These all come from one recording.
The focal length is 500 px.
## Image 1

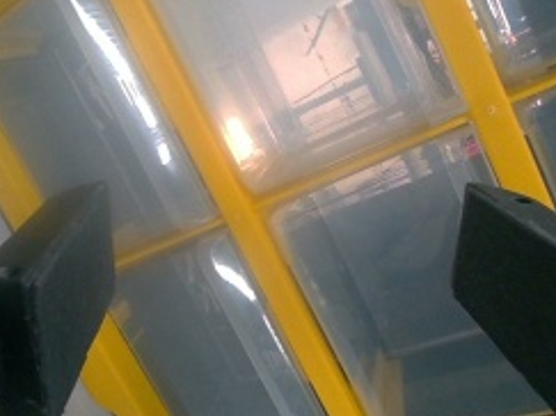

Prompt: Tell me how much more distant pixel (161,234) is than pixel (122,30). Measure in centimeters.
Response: Approx. 3.2 cm.

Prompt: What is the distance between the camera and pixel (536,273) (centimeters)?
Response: Approx. 8.3 cm.

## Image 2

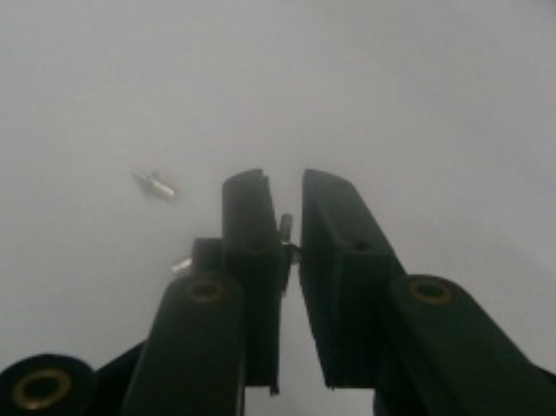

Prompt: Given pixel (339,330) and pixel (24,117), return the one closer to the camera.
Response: Pixel (339,330).

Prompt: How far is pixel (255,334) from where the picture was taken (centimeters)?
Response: Approx. 8.0 cm.

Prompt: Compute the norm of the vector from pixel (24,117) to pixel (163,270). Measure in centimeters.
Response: Approx. 8.8 cm.

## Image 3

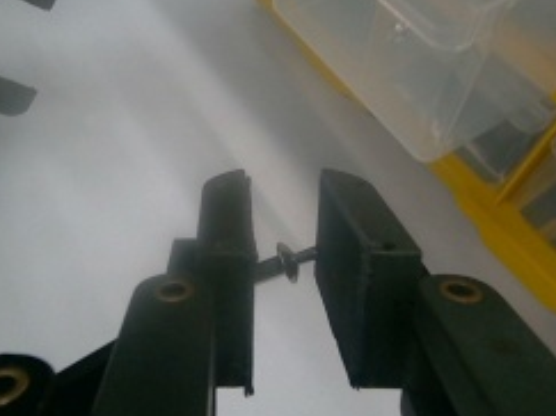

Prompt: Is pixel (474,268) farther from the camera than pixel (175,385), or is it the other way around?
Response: Pixel (474,268).

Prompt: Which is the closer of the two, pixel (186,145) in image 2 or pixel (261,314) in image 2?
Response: Pixel (261,314) in image 2.

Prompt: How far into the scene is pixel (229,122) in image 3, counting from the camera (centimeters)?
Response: Approx. 35.5 cm.

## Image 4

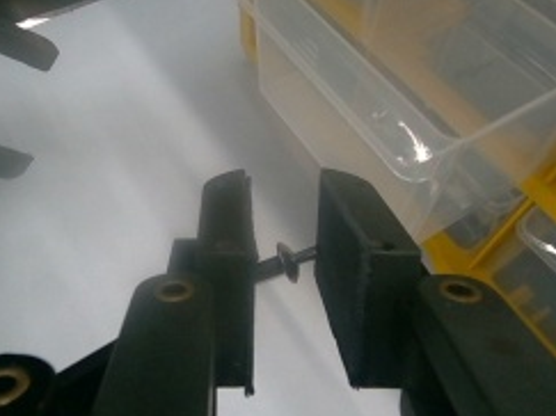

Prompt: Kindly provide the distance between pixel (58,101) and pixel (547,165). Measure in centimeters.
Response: Approx. 35.5 cm.

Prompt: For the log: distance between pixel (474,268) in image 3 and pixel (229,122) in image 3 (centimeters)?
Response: Approx. 18.6 cm.

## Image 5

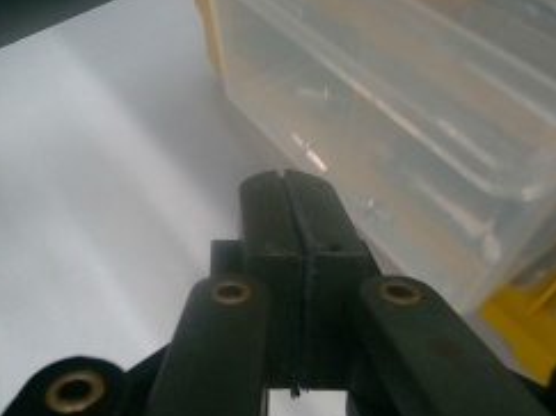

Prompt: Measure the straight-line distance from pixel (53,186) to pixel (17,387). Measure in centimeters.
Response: Approx. 12.5 cm.

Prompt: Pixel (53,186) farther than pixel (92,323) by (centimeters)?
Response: Approx. 4.9 cm.

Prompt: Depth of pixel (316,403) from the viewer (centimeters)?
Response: Approx. 24.0 cm.

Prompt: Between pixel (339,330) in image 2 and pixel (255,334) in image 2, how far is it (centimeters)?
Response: Approx. 1.3 cm.

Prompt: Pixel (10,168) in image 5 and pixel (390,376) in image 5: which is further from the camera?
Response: Pixel (10,168) in image 5.

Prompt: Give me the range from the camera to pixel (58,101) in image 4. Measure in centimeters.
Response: Approx. 39.9 cm.

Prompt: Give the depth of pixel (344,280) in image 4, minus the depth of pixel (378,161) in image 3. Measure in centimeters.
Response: -25.6 cm.

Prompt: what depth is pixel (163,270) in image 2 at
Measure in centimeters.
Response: Approx. 16.9 cm.

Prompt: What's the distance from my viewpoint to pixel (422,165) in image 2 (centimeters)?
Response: Approx. 17.6 cm.

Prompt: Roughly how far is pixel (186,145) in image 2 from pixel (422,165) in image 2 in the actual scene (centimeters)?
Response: Approx. 8.4 cm.

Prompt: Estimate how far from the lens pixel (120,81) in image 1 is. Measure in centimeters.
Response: Approx. 18.2 cm.

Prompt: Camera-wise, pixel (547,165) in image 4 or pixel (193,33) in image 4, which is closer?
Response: Pixel (547,165) in image 4.

